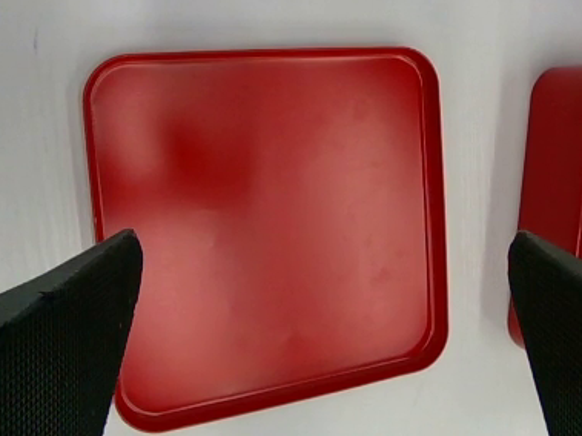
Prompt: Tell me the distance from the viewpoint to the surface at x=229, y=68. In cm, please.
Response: 30.0

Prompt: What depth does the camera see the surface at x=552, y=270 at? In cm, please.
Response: 12.0

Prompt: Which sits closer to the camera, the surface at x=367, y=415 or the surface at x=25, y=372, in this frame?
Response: surface at x=25, y=372

